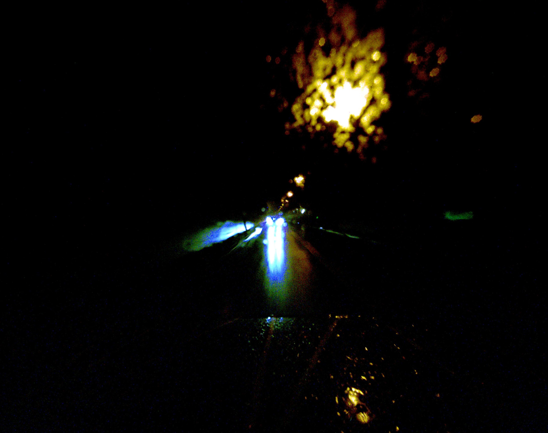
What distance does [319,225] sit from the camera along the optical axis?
31.1 meters

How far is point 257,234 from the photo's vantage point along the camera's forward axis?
1858cm

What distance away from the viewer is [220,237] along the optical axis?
11.8 metres

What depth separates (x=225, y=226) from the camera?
1329 centimetres

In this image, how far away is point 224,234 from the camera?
12769 mm

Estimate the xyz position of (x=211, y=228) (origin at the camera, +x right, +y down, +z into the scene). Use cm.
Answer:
(-352, 54, 1072)

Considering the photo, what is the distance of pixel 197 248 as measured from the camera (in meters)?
8.28

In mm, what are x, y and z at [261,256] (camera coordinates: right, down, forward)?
(-577, 1629, 8278)

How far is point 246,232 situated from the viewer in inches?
810

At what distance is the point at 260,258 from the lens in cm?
810

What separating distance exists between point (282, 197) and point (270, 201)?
10014 millimetres

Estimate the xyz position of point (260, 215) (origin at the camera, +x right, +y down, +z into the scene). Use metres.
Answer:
(-3.33, -0.79, 45.55)

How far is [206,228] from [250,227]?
1465 cm

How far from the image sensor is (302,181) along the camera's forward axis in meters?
16.8
